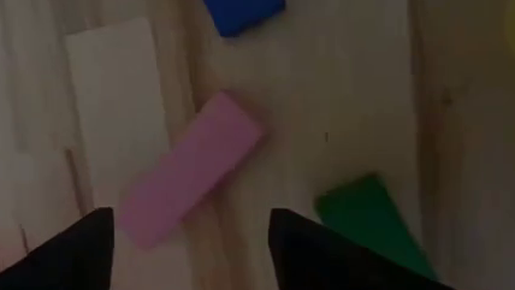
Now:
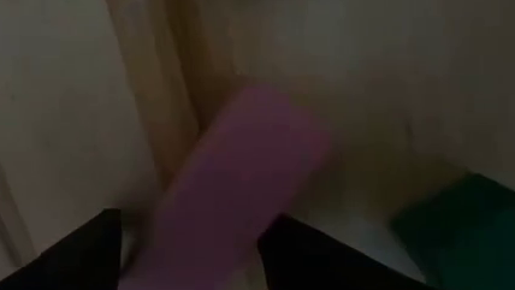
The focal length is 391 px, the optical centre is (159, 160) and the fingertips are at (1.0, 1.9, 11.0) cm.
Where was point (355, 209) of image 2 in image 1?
[293, 187]
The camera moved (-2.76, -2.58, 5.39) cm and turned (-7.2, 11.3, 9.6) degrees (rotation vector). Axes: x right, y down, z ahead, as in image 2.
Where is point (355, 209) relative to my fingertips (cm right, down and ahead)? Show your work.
In image 1: (293, 187)
Lens distortion: small
With the camera's turn undone = (293, 187) rotated by (7.2, -11.3, -9.6) degrees = (210, 122)
Parallax in x = 210 - 355 = -145 px
Pixels from centre = 210 - 159 = 51 px
Depth = (focal length × move right - pixels from centre × move ahead) / parallax = (391 × (-2.76) - 51 × 5.39) / (-145) = (-1079.16 - 274.89) / (-145) = -1354.05 / (-145) = 9.3 cm
Right of the camera = (x - centre x) × depth / focal length = (355 - 159) × 9.3 / 391 = 4.7 cm
Down from the camera = (y - centre y) × depth / focal length = (209 - 160) × 9.3 / 391 = 1.2 cm
Offset = (right, down, depth) - fingertips = (4.7, 1.2, 9.3) - (1.0, 1.9, 11.0) = (3.7, -0.7, -1.7) cm
Would closing now pinch that exact spot? maybe
